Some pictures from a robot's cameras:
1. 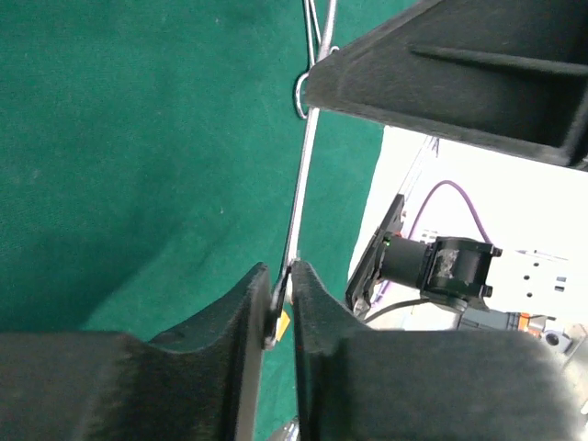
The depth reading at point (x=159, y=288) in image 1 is 16.2cm.
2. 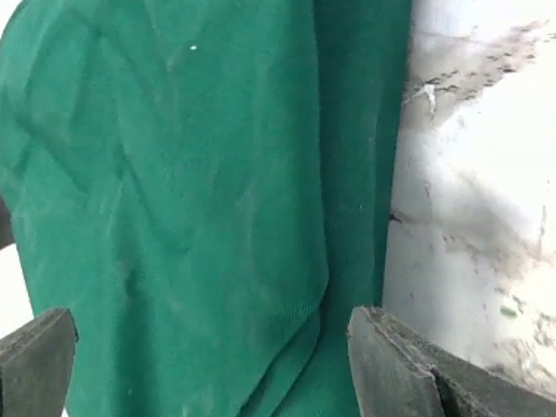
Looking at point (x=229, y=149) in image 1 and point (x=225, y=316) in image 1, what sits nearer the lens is point (x=225, y=316) in image 1.
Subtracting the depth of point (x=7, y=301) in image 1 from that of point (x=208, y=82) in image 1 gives 5.0cm.
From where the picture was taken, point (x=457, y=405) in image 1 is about 2.9cm away.
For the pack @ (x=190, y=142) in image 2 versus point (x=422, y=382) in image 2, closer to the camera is point (x=422, y=382) in image 2.
